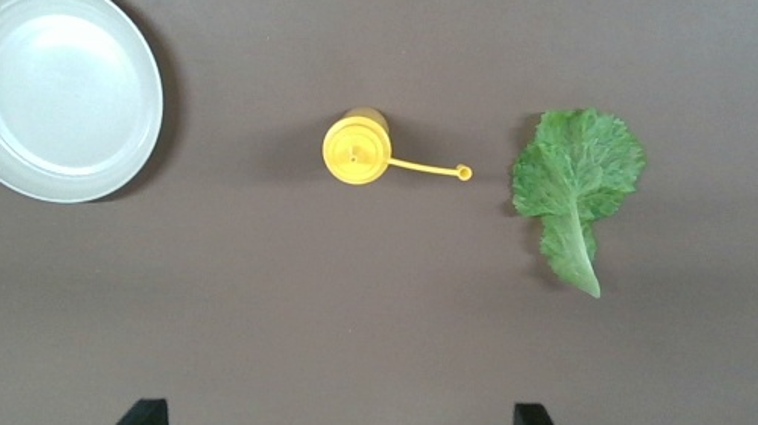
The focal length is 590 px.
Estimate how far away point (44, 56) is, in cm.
52.7
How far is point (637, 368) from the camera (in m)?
0.598
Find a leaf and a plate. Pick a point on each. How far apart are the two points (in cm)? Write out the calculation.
Leaf: at (582, 163), depth: about 53.0 cm
Plate: at (49, 75), depth: about 53.1 cm
Difference across the image: about 49.1 cm
Depth difference = 53.1 - 53.0 = 0.1 cm
Total distance = sqrt(difference across the image^2 + depth difference^2) = sqrt(49.1^2 + 0.1^2) = 49.1 cm
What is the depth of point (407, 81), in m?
0.534
